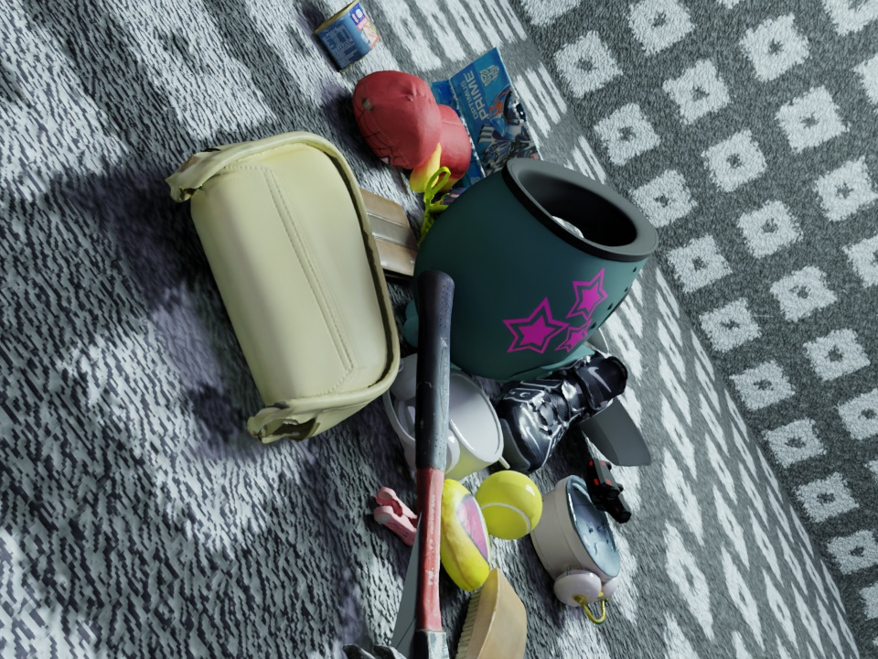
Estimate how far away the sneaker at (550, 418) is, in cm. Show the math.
Edges: (504, 459), (616, 357)
Actual size across the view ≈ 17.5 cm
Size in pixels = √((616 - 504)² + (459 - 357)²) = 151 px
Focal length ≈ 840 px
Depth = focal length · actual size / size in pixels = 840 · 17.5 / 151 = 97.4 cm
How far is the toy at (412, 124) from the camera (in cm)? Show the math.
Edges: (360, 79), (462, 178)
Actual size across the view ≈ 17.7 cm
Size in pixels = √((462 - 360)² + (178 - 79)²) = 142 px
Depth = focal length · actual size / size in pixels = 840 · 17.7 / 142 = 104.7 cm
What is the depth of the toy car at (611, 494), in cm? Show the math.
Edges: (590, 460), (624, 523)
Actual size across the view ≈ 8.0 cm
Size in pixels = √((624 - 590)² + (523 - 460)²) = 72 px
Depth = focal length · actual size / size in pixels = 840 · 8.0 / 72 = 93.3 cm
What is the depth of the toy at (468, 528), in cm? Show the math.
Edges: (464, 486), (464, 591)
Actual size across the view ≈ 8.9 cm
Size in pixels = 591 - 486 = 105 px
Depth = focal length · actual size / size in pixels = 840 · 8.9 / 105 = 71.2 cm
